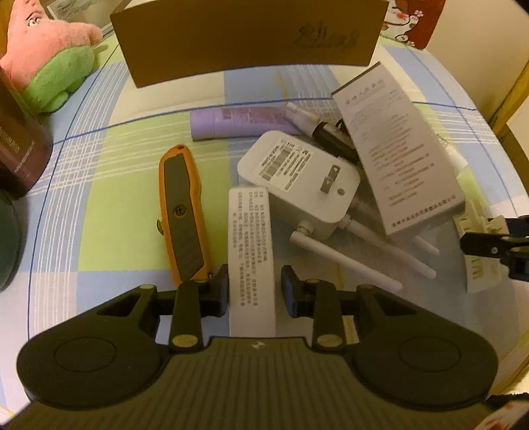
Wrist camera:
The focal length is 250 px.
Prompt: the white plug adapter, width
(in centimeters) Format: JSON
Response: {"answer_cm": 8.5}

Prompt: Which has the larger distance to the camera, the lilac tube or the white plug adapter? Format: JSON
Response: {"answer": "lilac tube"}

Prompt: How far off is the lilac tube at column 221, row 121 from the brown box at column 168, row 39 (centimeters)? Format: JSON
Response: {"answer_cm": 13.6}

